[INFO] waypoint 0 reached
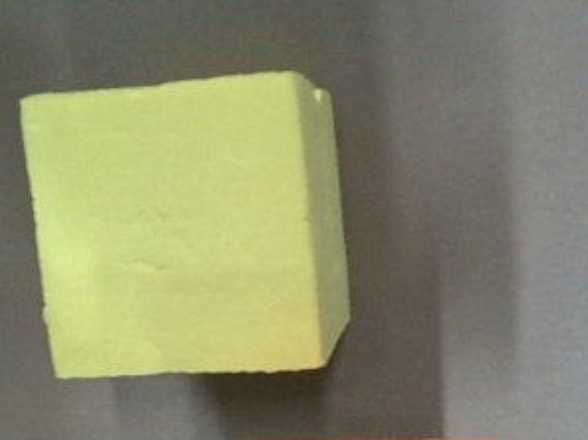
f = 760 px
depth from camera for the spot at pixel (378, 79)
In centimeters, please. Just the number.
21.2
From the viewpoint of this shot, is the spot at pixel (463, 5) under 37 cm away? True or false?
True
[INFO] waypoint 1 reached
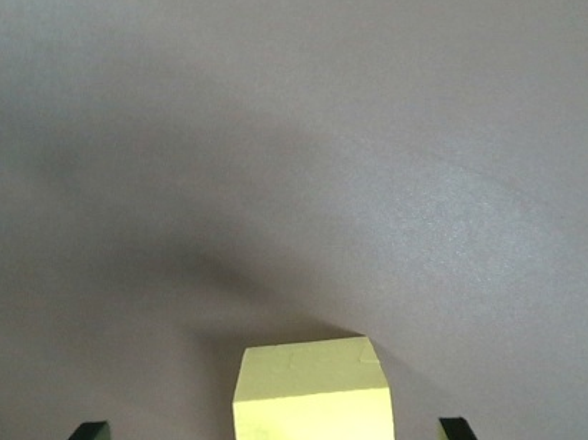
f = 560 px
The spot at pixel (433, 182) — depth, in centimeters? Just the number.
26.0
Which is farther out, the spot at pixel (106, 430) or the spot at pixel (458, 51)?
spot at pixel (458, 51)
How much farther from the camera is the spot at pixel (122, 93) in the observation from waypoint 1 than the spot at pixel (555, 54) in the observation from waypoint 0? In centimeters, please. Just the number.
5.9
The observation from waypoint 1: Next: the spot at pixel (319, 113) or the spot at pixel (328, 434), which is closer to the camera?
spot at pixel (328, 434)
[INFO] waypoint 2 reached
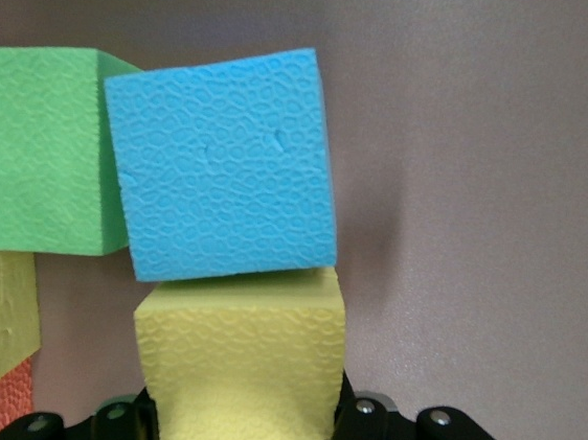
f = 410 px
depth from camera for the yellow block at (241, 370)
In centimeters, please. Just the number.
11.0
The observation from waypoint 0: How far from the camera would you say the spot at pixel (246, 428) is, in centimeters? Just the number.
22.7
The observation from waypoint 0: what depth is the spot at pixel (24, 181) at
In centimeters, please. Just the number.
23.8
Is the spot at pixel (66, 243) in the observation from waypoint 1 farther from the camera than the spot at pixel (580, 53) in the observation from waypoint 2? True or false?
True
